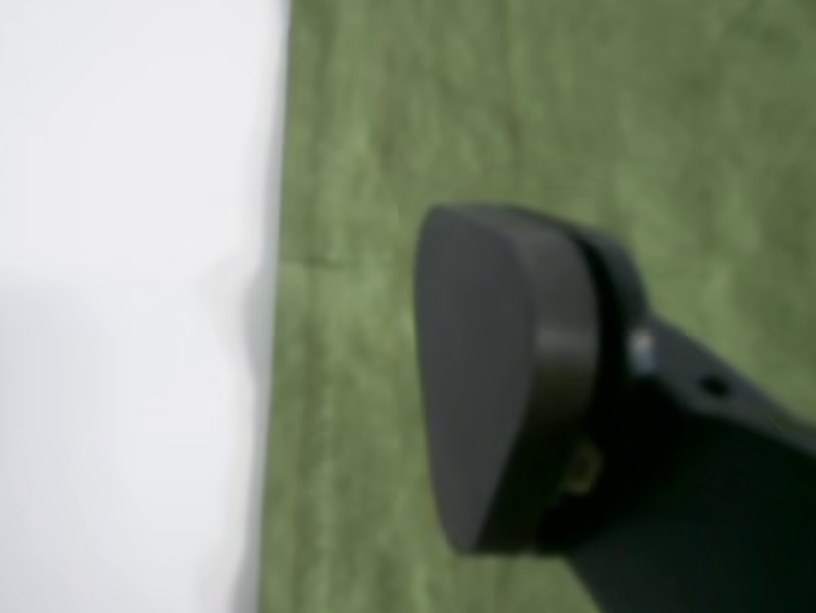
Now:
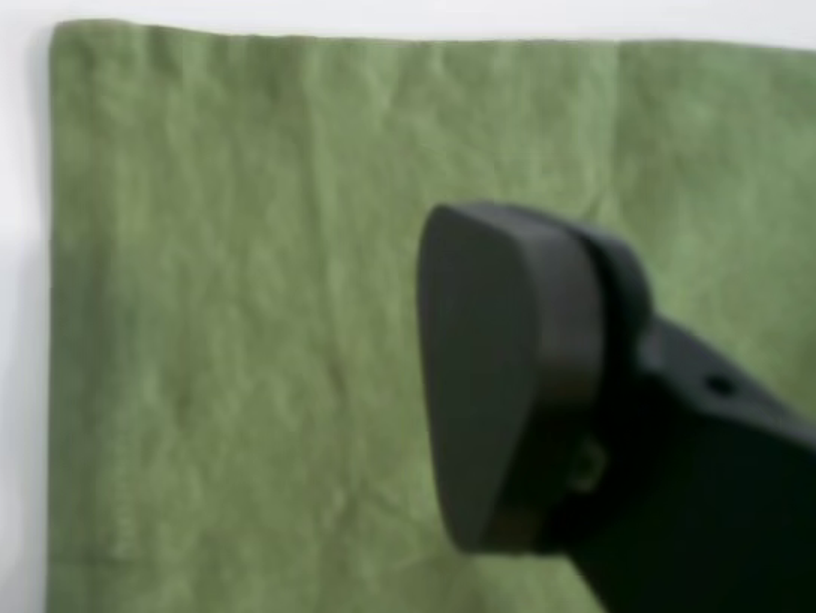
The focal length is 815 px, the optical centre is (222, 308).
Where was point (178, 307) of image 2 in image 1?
[385, 83]
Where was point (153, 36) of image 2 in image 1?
out of view
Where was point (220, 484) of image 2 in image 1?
[412, 215]
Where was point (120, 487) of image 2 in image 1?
[333, 215]
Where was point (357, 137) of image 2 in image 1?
out of view
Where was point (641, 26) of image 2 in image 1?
out of view
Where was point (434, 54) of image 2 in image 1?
out of view
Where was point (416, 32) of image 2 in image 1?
out of view
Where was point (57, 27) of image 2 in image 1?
out of view
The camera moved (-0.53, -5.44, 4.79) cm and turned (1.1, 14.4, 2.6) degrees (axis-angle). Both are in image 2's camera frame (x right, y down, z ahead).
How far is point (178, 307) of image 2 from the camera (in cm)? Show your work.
Match in image 1: (385, 83)
Lens distortion: small
Without the rotation = (385, 83) rotated by (-1.1, -14.4, -2.6) degrees = (168, 101)
Shift in y = 101 - 307 = -206 px
Pixels from centre = 101 - 308 = -207 px
Depth = (focal length * move down - pixels from centre * move ahead) / shift = (815 * (-5.44) - (-207) * 4.79) / (-206) = (-4433.6 - (-991.53)) / (-206) = -3442.07 / (-206) = 16.7 cm
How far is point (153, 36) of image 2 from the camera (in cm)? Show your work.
Match in image 1: out of view, so can't triangulate
Depth by eye: about 17.7 cm
